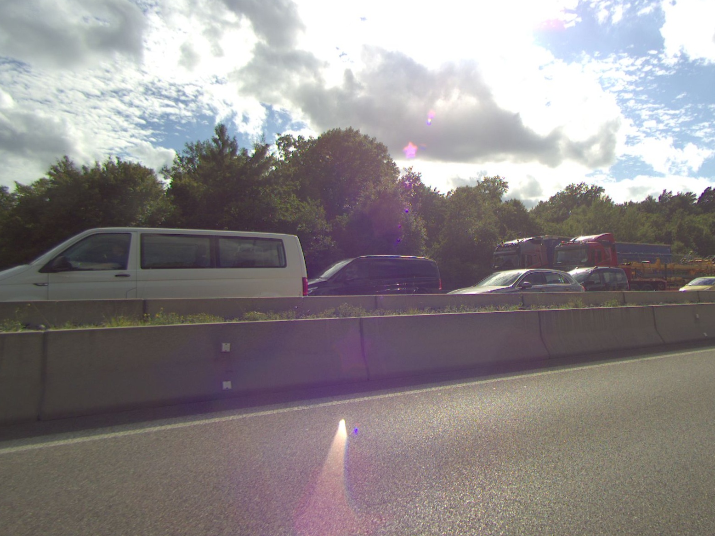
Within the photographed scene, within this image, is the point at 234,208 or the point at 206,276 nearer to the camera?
the point at 206,276

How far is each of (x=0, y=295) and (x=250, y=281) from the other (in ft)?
11.2

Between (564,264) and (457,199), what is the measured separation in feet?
76.9

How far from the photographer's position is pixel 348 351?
241 inches

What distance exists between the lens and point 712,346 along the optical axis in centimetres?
854

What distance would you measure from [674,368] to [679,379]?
38.6 inches

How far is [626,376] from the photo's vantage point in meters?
5.99

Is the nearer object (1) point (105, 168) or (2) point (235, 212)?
(1) point (105, 168)

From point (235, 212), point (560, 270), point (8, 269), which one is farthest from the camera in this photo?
point (235, 212)

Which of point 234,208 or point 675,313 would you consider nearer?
point 675,313

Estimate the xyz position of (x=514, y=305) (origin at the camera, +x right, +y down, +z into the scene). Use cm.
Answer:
(289, 66, 814)

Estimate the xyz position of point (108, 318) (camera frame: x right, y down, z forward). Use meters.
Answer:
(-3.18, 0.62, 6.03)

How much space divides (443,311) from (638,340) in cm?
482

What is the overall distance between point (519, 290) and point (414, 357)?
391cm

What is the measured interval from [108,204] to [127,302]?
2805 centimetres

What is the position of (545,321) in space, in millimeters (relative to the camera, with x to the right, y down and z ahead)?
(3363, 913, 7874)

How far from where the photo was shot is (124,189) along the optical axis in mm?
31669

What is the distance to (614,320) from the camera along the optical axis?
878 centimetres

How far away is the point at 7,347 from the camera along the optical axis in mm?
4584

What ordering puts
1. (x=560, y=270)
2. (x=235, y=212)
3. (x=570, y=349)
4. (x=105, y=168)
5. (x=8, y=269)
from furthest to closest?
(x=235, y=212)
(x=105, y=168)
(x=560, y=270)
(x=570, y=349)
(x=8, y=269)

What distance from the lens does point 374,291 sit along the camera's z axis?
25.8ft

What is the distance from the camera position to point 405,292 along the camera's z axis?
802 cm

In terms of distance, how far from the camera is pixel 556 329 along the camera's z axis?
26.2 feet
